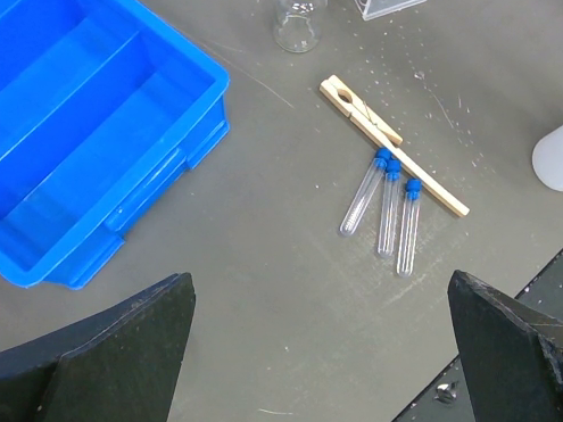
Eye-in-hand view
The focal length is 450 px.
> Depth reading at pixel (531, 222) in centimeters? A rough figure will do.
Around 40 centimetres
> how far between pixel (531, 222) and pixel (428, 232)
I need it in centimeters. A rough figure will do.
Around 10 centimetres
> Find the distance between pixel (173, 113) and the camera. I need it in centimeters. A rough figure will do.
Around 40 centimetres
> the depth at pixel (436, 183) in centimeters? A rough figure will do.
Around 39 centimetres
> Give me the depth of pixel (27, 57). I need it in centimeters. A rough figure will do.
Around 40 centimetres
> Please compare pixel (41, 207) and pixel (552, 73) and say which is nearer to the camera.
Pixel (41, 207)
> Give me the range from the camera to pixel (428, 232). I need it in centimeters. A rough figure will do.
Around 39 centimetres
